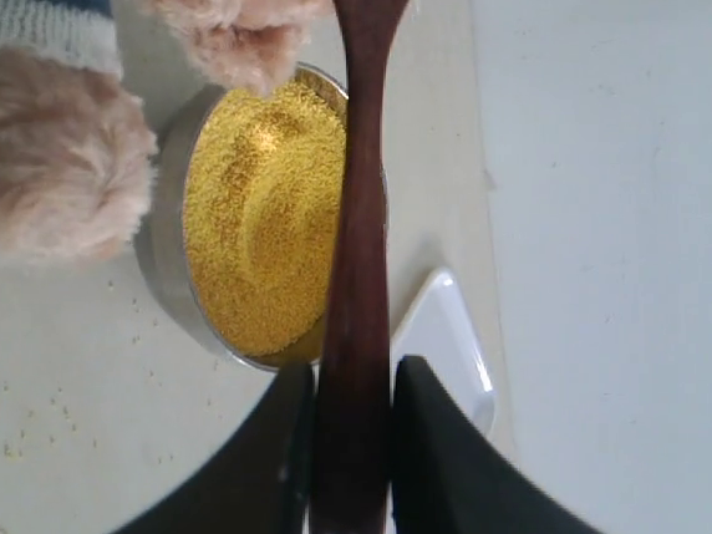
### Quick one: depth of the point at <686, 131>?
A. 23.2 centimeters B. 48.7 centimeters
B

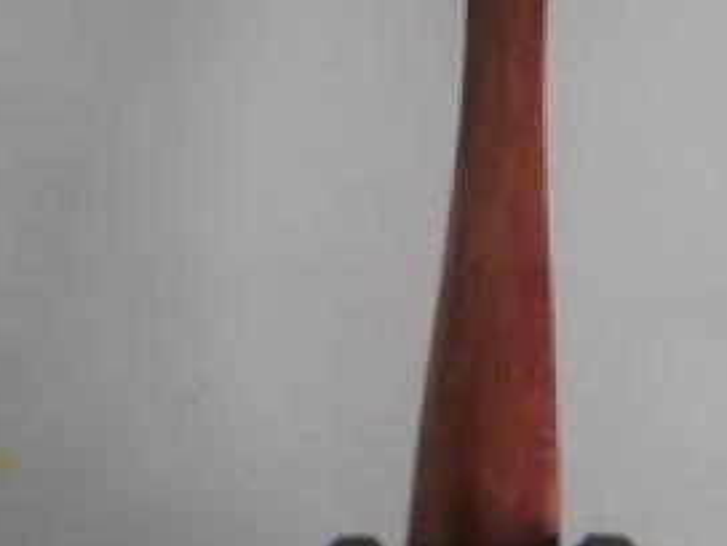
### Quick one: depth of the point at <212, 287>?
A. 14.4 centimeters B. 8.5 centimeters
A

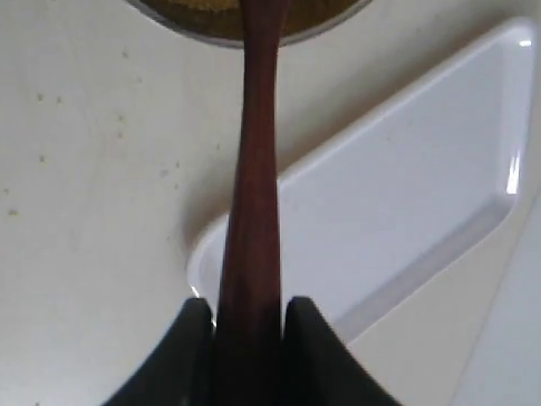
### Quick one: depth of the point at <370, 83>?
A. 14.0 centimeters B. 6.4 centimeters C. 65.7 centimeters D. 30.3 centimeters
D

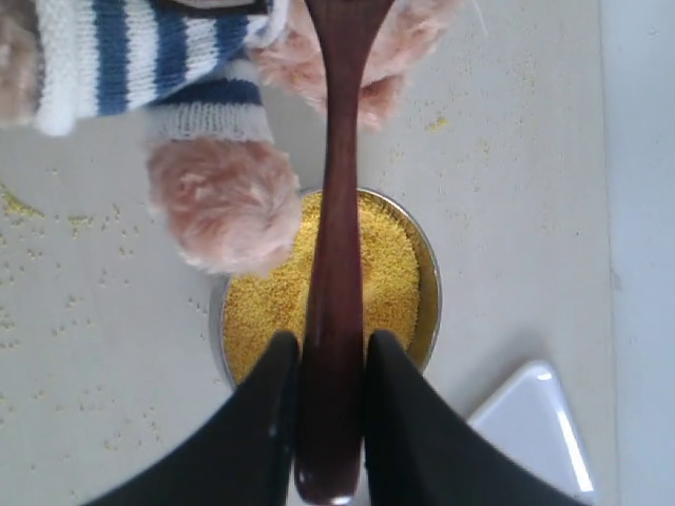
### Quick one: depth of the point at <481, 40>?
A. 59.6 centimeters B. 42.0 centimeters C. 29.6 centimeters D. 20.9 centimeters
B

